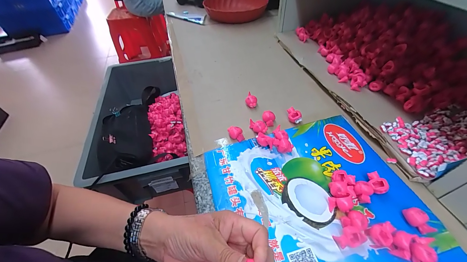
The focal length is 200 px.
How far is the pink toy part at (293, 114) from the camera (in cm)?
41.1
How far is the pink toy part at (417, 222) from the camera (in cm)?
27.2
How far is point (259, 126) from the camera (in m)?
0.39
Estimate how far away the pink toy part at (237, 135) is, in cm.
38.7
